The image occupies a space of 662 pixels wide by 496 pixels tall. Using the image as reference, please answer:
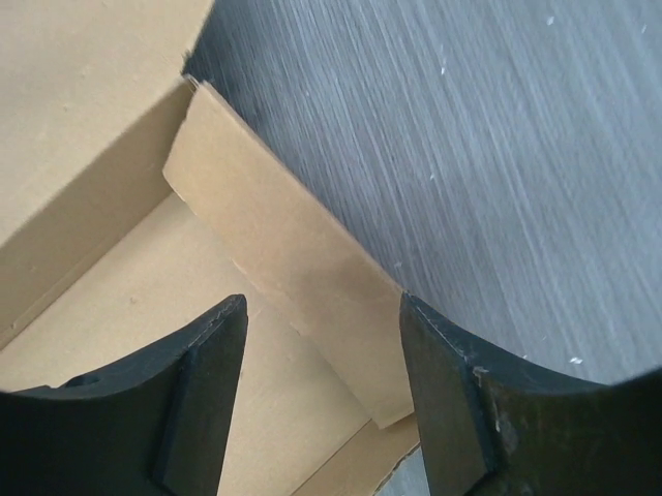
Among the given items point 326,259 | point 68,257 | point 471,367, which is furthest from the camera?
point 68,257

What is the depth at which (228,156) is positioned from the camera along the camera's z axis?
189 millimetres

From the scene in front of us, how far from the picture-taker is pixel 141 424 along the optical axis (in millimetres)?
67

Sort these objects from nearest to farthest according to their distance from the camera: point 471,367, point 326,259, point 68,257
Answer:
1. point 471,367
2. point 326,259
3. point 68,257

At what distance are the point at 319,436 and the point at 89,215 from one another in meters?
0.173

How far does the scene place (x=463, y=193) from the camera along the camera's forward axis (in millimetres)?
237

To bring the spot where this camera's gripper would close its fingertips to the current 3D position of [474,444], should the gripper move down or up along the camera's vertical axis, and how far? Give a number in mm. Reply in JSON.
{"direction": "down", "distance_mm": 18}

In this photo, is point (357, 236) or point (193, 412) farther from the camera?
point (357, 236)

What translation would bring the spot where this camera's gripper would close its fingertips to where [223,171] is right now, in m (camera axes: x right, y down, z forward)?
(-0.046, -0.057, 0.043)

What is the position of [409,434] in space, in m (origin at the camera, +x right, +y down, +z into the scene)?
(0.037, 0.081, 0.180)

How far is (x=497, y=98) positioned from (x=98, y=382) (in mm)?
249

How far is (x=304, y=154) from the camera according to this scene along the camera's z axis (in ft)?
0.798

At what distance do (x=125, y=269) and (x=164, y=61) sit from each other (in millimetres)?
121

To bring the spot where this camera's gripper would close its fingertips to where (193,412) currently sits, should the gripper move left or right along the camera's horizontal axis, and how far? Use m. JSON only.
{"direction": "left", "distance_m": 0.028}

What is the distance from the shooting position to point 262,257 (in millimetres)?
199

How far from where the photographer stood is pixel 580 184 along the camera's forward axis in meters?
0.234

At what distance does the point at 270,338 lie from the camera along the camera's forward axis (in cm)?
23.4

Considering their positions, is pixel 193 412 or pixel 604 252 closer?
pixel 193 412

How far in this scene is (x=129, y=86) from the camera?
19.2cm

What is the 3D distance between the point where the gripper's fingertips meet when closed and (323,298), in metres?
0.039

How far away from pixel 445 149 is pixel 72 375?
0.847ft

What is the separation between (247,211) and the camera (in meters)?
0.194

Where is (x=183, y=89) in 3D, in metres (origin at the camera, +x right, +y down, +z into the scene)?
(-0.067, -0.077, 0.189)

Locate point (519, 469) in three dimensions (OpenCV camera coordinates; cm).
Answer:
(3.0, 3.4, 6.3)

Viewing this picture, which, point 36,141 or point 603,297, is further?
point 603,297

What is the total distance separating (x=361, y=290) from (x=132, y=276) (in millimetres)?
146

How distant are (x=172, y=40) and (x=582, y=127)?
23.0 cm
